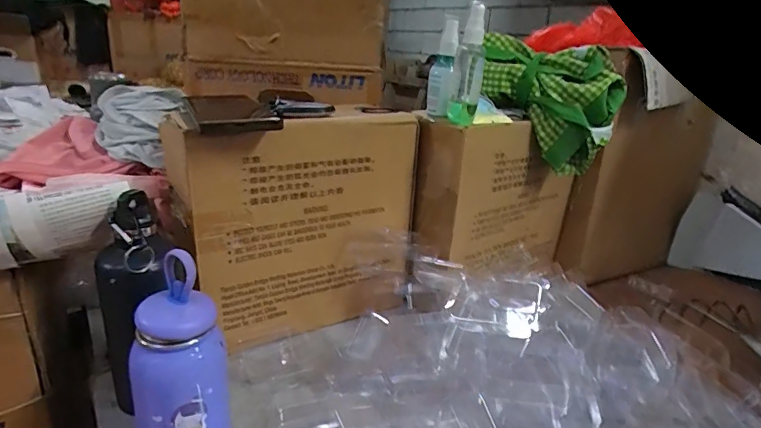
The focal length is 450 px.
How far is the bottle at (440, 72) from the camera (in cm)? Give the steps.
Edge pixels: (451, 14), (433, 116)
True span: about 13.0 cm
Apparent span = sqrt((451 - 433)^2 + (116 - 14)^2) = 104 px
Distance from the camera = focal length * true span / apparent span = 450 * 13.0 / 104 = 56.2 cm
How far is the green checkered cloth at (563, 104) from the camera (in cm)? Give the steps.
Edge pixels: (481, 90), (627, 90)
True span: about 20.1 cm
Apparent span = 627 - 481 = 146 px
Distance from the camera = focal length * true span / apparent span = 450 * 20.1 / 146 = 62.0 cm
